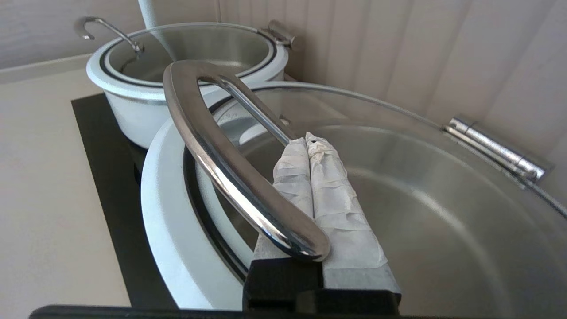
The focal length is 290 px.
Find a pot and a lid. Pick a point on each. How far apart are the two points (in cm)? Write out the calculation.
Pot: at (126, 64), depth ≈ 48.0 cm
Lid: at (227, 44), depth ≈ 61.9 cm
Offset across the image ≈ 16.9 cm
Depth offset = 61.9 − 48.0 = 13.9 cm
Total distance = √(offset across the image² + depth offset²) = √(16.9² + 13.9²) = 21.9 cm
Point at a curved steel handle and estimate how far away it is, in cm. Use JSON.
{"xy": [133, 43], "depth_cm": 45.9}
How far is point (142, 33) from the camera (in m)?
0.575
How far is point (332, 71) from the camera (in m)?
0.564
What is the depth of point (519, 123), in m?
0.329
